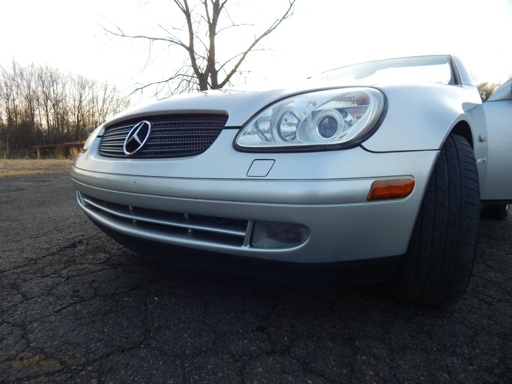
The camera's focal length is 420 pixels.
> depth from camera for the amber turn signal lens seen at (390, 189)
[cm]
126.2 centimeters
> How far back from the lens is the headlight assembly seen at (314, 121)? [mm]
1365 millimeters
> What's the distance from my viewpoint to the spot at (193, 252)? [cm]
144.3 centimeters
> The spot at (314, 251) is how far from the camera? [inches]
51.0 inches
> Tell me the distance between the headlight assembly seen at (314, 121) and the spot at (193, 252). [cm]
59.5 centimeters
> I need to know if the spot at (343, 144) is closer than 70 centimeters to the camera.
No
